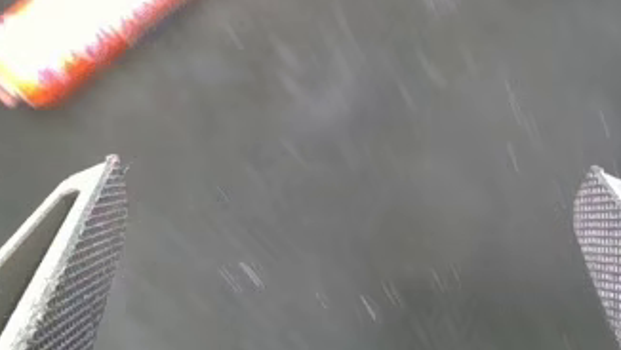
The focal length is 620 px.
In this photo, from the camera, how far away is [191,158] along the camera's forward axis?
0.258 meters

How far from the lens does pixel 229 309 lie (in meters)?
0.227

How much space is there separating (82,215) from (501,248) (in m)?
0.170

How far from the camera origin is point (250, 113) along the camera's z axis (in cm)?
26.7

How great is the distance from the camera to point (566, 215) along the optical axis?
0.773 ft

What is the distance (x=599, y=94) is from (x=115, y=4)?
0.210 m

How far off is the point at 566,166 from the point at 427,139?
0.181 feet

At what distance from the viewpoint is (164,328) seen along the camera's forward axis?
0.740ft

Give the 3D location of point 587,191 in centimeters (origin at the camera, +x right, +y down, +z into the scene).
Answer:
(5.6, 0.3, 12.5)

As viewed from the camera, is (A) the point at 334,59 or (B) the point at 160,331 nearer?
(B) the point at 160,331

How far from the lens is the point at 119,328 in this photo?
0.227m

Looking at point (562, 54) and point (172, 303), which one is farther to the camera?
point (562, 54)

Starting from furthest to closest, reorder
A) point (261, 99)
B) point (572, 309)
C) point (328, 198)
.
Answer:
point (261, 99) → point (328, 198) → point (572, 309)

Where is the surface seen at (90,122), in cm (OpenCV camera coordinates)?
(-9.6, -2.3, 27.0)

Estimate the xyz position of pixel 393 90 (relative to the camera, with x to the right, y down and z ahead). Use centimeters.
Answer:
(3.5, -3.6, 26.7)

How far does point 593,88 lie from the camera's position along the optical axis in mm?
261

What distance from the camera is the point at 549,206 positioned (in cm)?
23.8

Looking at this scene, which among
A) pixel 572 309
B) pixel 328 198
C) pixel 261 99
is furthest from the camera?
pixel 261 99

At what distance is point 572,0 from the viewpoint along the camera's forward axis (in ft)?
0.929

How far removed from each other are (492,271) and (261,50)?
0.455ft

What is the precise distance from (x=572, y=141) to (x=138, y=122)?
0.593ft

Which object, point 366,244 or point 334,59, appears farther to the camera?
point 334,59
